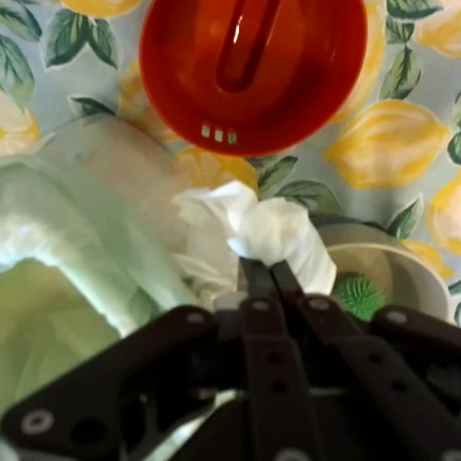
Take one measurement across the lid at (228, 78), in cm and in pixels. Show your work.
True size ≈ 12.6 cm
Opposite edges: (141, 78), (356, 78)
Apparent size = 356 - 141 = 215 px
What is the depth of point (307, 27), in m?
0.298
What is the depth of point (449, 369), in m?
0.107
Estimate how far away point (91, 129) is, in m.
0.322
